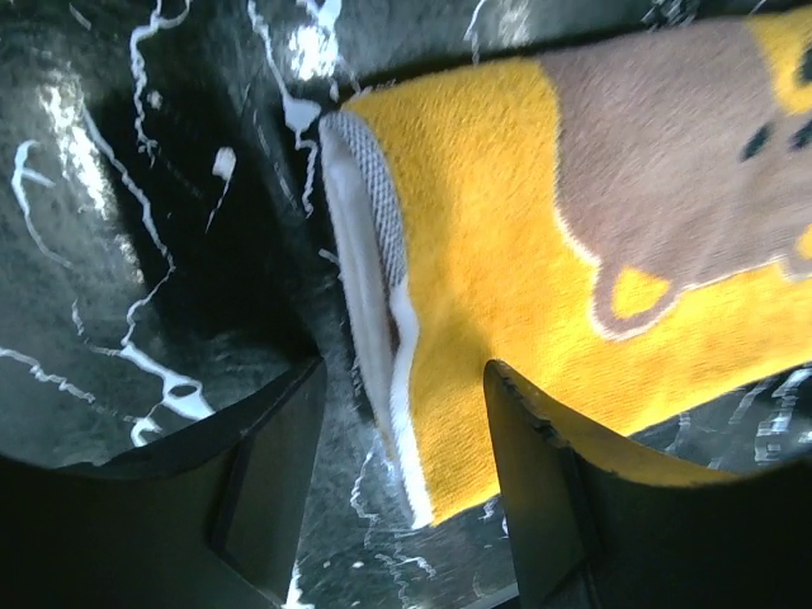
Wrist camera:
> The yellow bear towel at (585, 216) is on the left or the right of the end effector?
Going by the photo, right.
